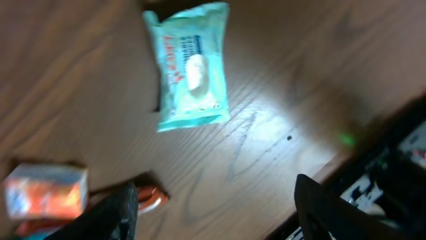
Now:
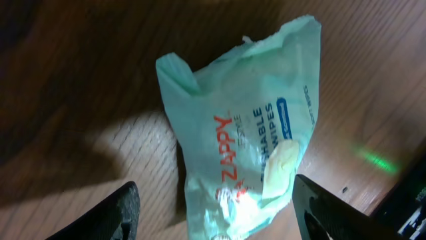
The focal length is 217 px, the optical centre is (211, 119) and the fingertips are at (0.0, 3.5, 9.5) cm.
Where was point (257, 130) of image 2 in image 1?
[181, 45]
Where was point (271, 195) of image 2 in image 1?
[194, 86]
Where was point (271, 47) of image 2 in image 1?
[196, 13]
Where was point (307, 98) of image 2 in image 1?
[214, 39]
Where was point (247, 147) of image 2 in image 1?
[178, 52]
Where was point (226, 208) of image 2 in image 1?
[171, 87]
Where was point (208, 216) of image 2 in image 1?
[166, 96]
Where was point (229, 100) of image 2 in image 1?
[169, 30]
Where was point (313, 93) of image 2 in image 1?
[219, 37]
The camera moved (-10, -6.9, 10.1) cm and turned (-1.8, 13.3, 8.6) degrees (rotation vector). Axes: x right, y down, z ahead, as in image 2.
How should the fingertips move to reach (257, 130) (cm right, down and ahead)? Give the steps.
Match in image 1: (181, 45)
Lens distortion: small
Corrected for the turn = (181, 45) rotated by (1.8, -13.3, -8.6) degrees = (114, 42)
Disparity in x = 114 - 257 = -143 px
Pixels from centre = 114 - 211 = -97 px
Depth = (focal length · move right - pixels from centre · move ahead) / disparity = (217 · (-10) - (-97) · 10.1) / (-143) = (-2170 - (-979.7)) / (-143) = -1190.3 / (-143) = 8.3 cm
Right of the camera = (x - centre x) · depth / focal length = (257 - 211) · 8.3 / 217 = 1.8 cm
Down from the camera = (y - centre y) · depth / focal length = (130 - 119) · 8.3 / 217 = 0.4 cm
From the fingertips = (right, down, depth) - fingertips = (1.8, 0.4, 8.3) - (0.0, 3.5, 9.5) = (1.8, -3.1, -1.2) cm
Between the fingers? no
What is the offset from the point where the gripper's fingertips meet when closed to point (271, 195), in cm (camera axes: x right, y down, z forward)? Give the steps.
Match in image 1: (194, 86)
Lens distortion: small
Corrected for the turn = (194, 86) rotated by (1.8, -13.3, -8.6) degrees = (136, 84)
Disparity in x = 136 - 271 = -135 px
Pixels from centre = 136 - 211 = -75 px
Depth = (focal length · move right - pixels from centre · move ahead) / disparity = (217 · (-10) - (-75) · 10.1) / (-135) = (-2170 - (-757.5)) / (-135) = -1412.5 / (-135) = 10.5 cm
Right of the camera = (x - centre x) · depth / focal length = (271 - 211) · 10.5 / 217 = 2.9 cm
Down from the camera = (y - centre y) · depth / focal length = (195 - 119) · 10.5 / 217 = 3.7 cm
From the fingertips = (right, down, depth) - fingertips = (2.9, 3.7, 10.5) - (0.0, 3.5, 9.5) = (2.9, 0.2, 1.0) cm
Between the fingers? maybe
